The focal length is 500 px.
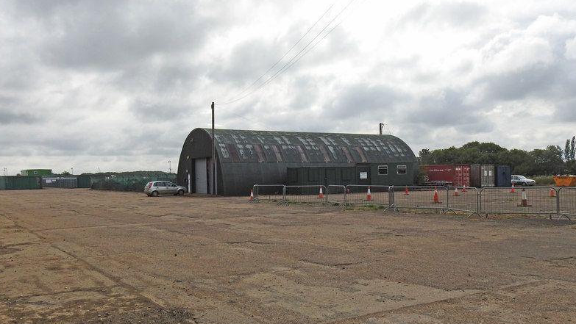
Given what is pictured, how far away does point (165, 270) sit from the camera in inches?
371

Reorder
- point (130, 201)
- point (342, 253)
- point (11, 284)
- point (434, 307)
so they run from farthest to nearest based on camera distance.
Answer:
1. point (130, 201)
2. point (342, 253)
3. point (11, 284)
4. point (434, 307)

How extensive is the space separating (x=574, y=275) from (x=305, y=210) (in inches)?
665

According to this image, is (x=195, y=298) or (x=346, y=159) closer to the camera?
(x=195, y=298)

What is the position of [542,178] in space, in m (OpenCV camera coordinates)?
(35.21, 2.25, 68.98)

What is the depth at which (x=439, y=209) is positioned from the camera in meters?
21.5

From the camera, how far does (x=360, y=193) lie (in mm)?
40125

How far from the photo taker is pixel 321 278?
864 centimetres

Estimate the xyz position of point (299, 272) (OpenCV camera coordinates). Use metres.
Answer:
(0.21, 2.00, 9.11)

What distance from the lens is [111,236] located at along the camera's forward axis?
15075mm

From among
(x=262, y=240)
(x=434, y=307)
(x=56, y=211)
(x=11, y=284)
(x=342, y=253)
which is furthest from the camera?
(x=56, y=211)

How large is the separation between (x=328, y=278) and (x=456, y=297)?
2268mm

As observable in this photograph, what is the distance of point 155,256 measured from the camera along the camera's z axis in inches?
439

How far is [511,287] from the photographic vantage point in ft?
25.1

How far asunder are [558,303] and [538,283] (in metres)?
1.22

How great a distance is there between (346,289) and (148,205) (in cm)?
2528

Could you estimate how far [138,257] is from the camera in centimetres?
1101

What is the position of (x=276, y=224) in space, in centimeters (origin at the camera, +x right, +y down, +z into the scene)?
(-39, 223, 1809)

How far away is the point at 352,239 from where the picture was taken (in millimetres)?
13614

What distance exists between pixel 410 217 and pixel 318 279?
12205 millimetres

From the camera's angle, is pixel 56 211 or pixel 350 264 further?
pixel 56 211

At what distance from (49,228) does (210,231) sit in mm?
5902

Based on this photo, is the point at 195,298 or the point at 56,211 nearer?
the point at 195,298
